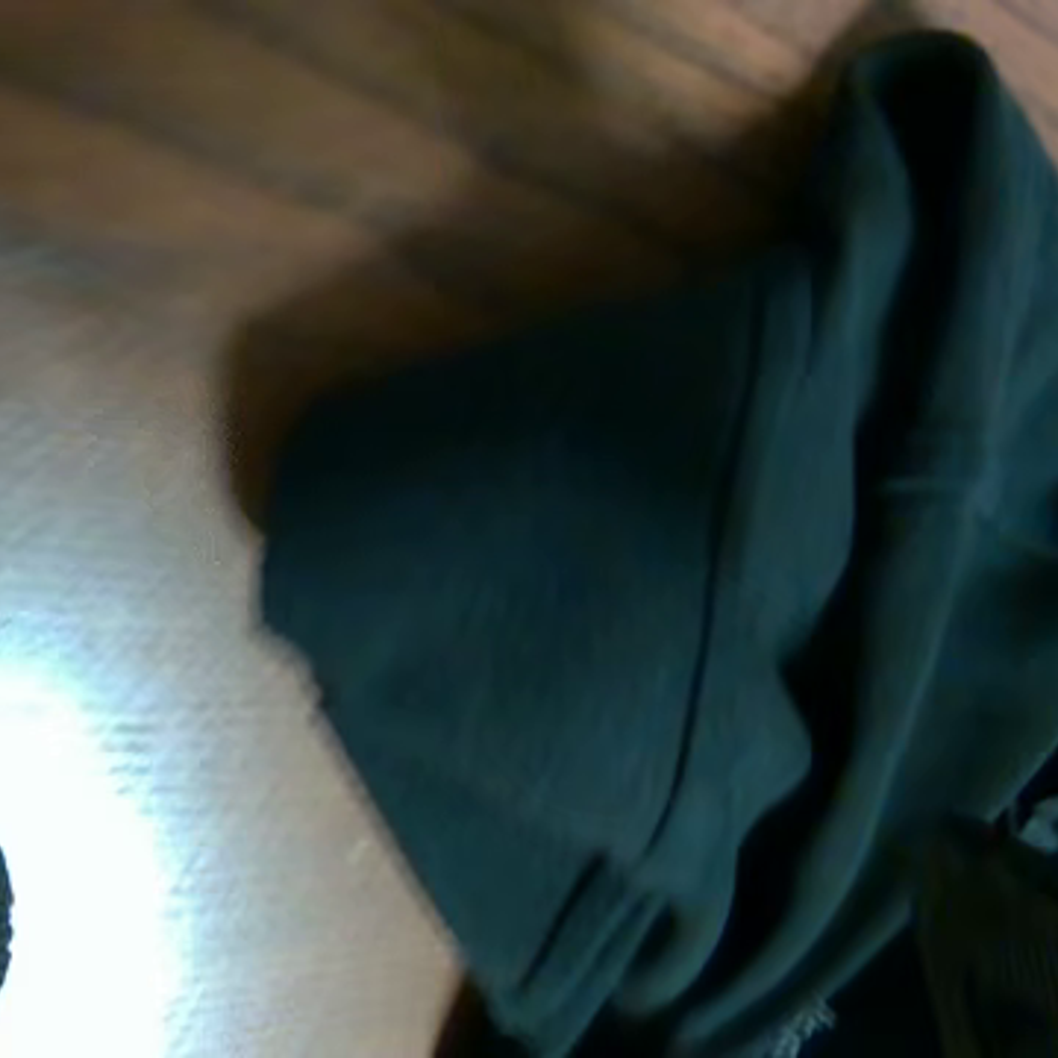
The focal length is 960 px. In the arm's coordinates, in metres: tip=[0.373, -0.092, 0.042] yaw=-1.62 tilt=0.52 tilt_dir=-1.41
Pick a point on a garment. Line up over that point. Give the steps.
Garment: at (724, 553)
Going straight down, the gripper lands at: (258, 652)
Gap right in the image ≈ 0.049 m
Gap up in the image ≈ 0.020 m
Image right, in the arm's axes = (cos(yaw), sin(yaw)) = (cos(-1.62), sin(-1.62)) = (-0.049, -0.999)
Image up, in the arm's axes = (-sin(yaw), cos(yaw)) = (0.999, -0.049)
Move = gap right · image right + gap up · image up = 0.049 · (-0.049, -0.999) + 0.020 · (0.999, -0.049) = (0.018, -0.050) m
Target = tip + move = (0.373, -0.092) + (0.018, -0.050) = (0.391, -0.142) m
Distance to move = √(0.018² + (-0.050)²) = 0.053 m
Already lined up (within 0.02 m)? 0.053 ≥ 0.02, so no
